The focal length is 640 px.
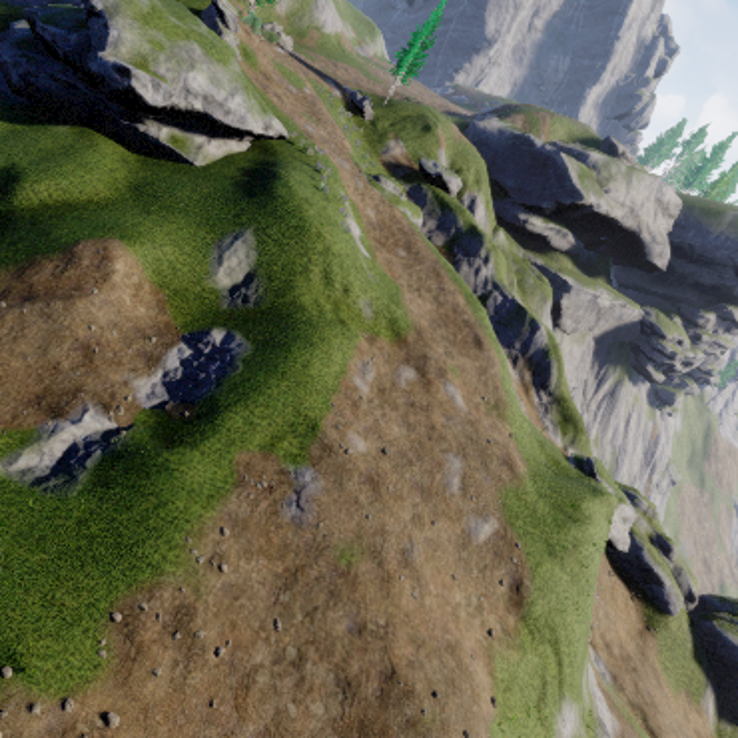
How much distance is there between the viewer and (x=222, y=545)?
63.0 ft

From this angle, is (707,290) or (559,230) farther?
(707,290)

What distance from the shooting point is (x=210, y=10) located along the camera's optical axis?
1657 inches

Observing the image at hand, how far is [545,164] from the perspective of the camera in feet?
220

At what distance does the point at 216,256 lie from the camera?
29.8 m

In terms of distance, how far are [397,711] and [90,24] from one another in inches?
1299

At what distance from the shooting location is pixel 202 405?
23.4 m

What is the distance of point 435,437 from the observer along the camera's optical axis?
28.7 m

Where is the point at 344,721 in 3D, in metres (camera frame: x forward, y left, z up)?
(17.56, 0.78, -9.09)

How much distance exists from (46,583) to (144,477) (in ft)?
14.1

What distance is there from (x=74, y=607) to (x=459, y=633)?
12337mm

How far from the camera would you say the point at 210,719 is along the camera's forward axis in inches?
629

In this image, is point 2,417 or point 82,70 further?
point 82,70

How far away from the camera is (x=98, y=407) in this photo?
2188 centimetres

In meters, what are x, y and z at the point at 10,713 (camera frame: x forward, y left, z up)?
(13.45, 7.69, -7.31)

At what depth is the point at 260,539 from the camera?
66.2 ft

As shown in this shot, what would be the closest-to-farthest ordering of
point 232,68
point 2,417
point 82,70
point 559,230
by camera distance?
1. point 2,417
2. point 82,70
3. point 232,68
4. point 559,230

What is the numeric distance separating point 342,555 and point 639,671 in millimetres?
25845

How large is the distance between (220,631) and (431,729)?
20.6 feet

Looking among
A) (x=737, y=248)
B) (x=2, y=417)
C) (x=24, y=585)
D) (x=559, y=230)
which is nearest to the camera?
(x=24, y=585)

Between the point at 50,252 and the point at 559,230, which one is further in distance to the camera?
the point at 559,230

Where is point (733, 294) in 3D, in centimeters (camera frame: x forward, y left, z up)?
(8285, -4330, 957)

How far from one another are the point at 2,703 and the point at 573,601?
829 inches
